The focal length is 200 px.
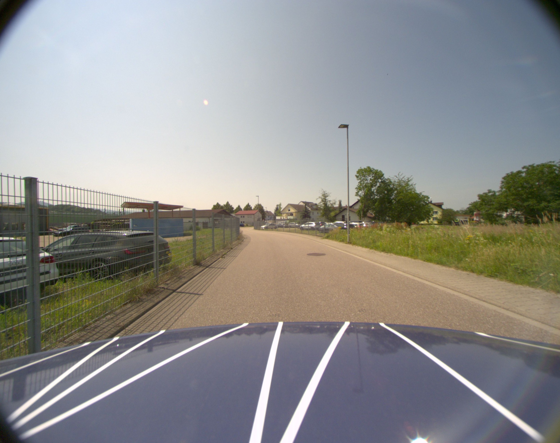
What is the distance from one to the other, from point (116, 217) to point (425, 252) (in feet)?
29.9

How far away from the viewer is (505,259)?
16.1ft

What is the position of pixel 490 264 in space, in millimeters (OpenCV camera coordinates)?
(5294, 1024, 4974)

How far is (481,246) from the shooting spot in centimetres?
593

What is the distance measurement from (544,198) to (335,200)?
39945 millimetres

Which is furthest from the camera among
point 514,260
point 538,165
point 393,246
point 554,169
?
point 538,165

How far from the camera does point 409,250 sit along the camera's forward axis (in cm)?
791

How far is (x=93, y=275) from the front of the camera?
308cm

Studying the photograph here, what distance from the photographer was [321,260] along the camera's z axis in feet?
26.9

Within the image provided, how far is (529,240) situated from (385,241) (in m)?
4.51

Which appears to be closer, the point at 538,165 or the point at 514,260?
the point at 514,260

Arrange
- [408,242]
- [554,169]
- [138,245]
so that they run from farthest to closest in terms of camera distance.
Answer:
1. [554,169]
2. [408,242]
3. [138,245]

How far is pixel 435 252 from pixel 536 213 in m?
50.3

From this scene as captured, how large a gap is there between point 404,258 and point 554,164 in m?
51.9

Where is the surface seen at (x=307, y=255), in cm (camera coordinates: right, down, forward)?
(130, 155, 963)

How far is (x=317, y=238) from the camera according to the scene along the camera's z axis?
61.0 feet

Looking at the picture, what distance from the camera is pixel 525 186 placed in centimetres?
3252

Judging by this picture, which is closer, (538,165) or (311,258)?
(311,258)

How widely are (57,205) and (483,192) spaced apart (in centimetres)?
5693

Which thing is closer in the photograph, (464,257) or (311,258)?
(464,257)

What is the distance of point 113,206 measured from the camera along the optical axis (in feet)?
11.4

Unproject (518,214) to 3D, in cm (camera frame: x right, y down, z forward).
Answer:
(4470, -176, 3708)

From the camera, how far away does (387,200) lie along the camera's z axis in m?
51.0
